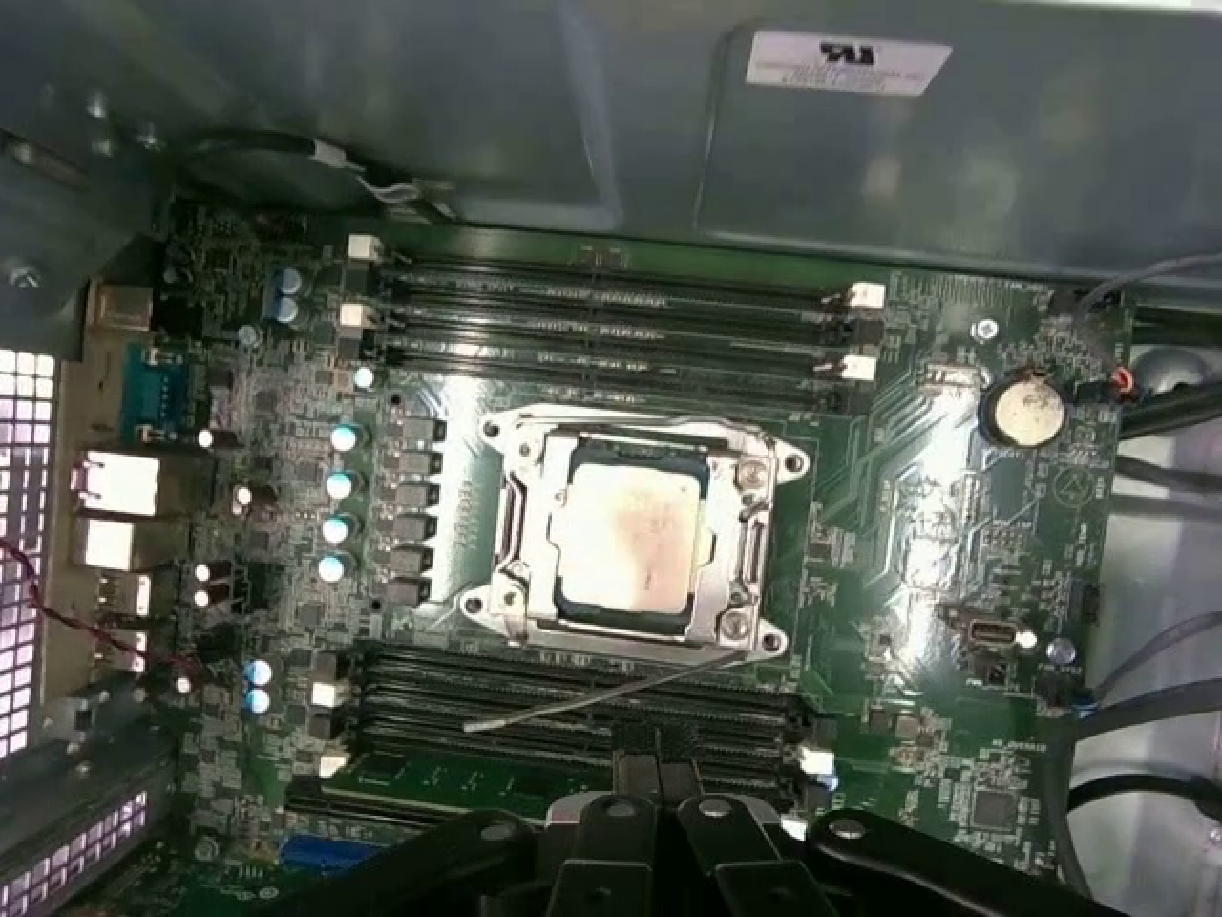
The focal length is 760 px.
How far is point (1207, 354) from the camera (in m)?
0.24
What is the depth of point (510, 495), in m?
0.24
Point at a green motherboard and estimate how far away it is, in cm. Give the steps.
Position in the image: (936, 545)
Edges: (194, 561), (1091, 630)
Apparent size = sqrt((1091 - 194)**2 + (630 - 561)**2) = 900 px
Actual size ~ 28.7 cm
Depth = focal length * actual size / apparent size = 760 * 28.7 / 900 = 24.2 cm
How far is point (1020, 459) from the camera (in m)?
0.23
